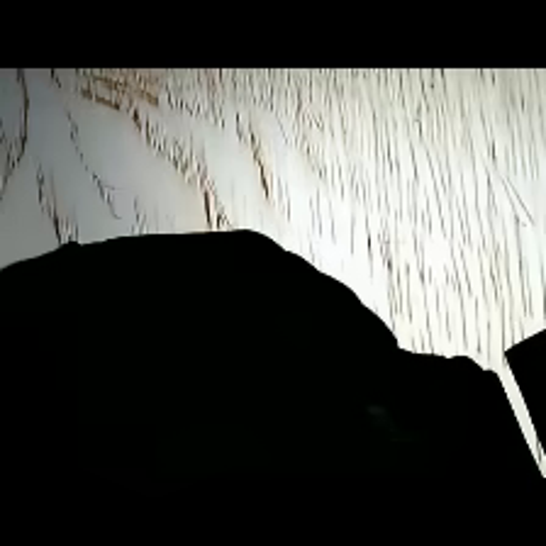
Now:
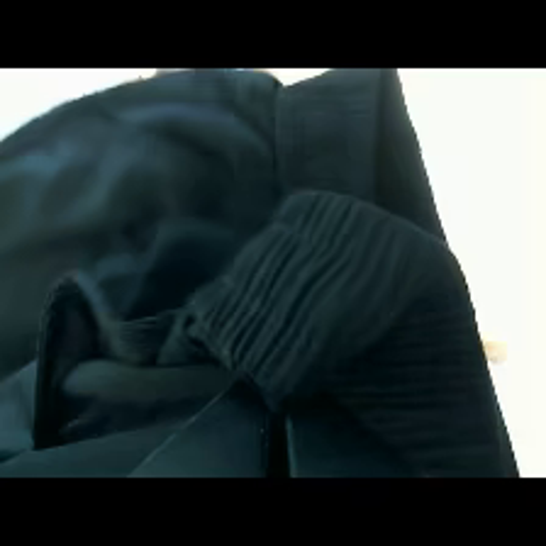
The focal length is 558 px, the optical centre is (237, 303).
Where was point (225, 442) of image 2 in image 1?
on the gripper
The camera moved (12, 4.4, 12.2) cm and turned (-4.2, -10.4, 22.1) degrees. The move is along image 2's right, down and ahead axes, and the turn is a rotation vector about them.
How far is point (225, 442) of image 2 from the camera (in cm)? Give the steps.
In image 1: it moves with the camera, so can't triangulate
Estimated depth ≈ 11.0 cm
